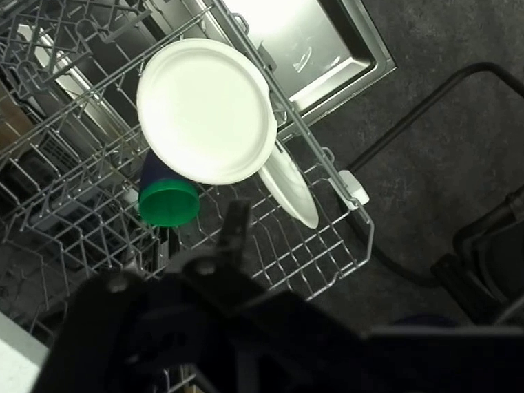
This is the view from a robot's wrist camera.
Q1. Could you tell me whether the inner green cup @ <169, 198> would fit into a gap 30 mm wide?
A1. No

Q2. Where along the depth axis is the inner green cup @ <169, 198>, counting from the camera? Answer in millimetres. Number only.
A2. 670

